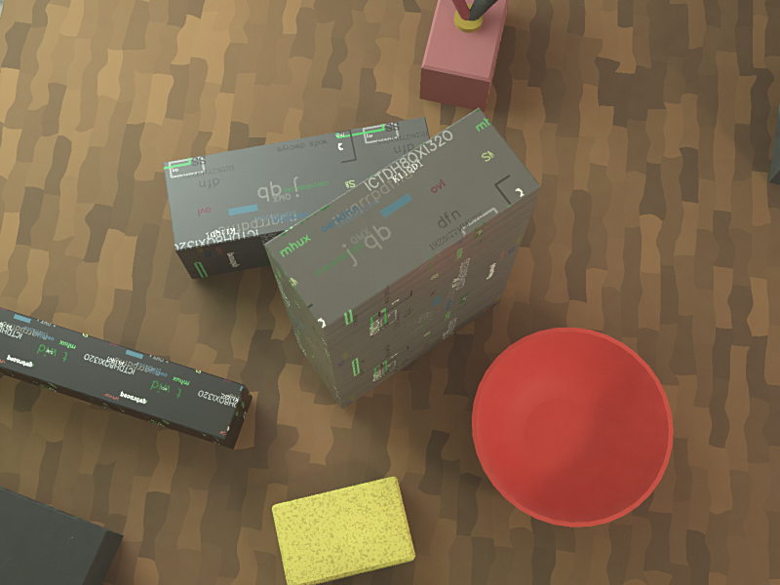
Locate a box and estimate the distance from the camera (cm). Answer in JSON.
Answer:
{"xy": [405, 255], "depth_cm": 56.5}

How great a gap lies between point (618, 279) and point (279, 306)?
0.26 m

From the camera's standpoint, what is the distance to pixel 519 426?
76.2 centimetres

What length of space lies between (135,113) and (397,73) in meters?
0.21

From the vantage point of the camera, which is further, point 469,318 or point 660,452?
point 469,318

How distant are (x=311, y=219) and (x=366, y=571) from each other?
0.921 ft

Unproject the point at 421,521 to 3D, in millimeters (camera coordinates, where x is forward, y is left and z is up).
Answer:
(748, -22, -162)

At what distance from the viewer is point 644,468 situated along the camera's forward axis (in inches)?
28.62

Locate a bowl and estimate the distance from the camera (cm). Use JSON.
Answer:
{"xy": [572, 427], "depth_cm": 76.3}

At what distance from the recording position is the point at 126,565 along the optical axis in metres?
0.74

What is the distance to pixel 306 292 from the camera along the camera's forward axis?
559mm

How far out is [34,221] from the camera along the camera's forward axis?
814 millimetres

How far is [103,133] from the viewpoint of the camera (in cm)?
83.5

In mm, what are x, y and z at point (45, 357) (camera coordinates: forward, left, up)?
(737, 241, -45)

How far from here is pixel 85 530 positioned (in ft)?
2.30

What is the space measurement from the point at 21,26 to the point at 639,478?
23.68 inches

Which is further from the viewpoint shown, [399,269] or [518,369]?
[518,369]

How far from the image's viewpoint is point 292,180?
2.466 feet

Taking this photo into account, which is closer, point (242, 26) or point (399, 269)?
point (399, 269)
